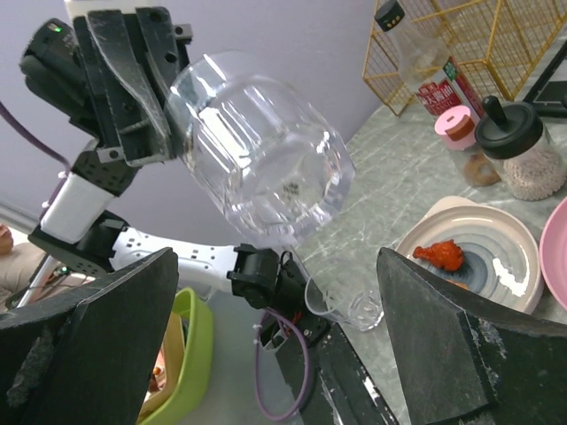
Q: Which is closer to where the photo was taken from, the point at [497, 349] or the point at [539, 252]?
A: The point at [497, 349]
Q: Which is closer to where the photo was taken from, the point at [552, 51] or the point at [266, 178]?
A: The point at [266, 178]
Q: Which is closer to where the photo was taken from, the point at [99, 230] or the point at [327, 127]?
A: The point at [327, 127]
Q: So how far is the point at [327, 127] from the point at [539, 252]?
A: 321 mm
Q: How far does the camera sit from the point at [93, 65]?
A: 227 mm
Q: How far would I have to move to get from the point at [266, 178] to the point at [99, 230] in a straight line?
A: 472 mm
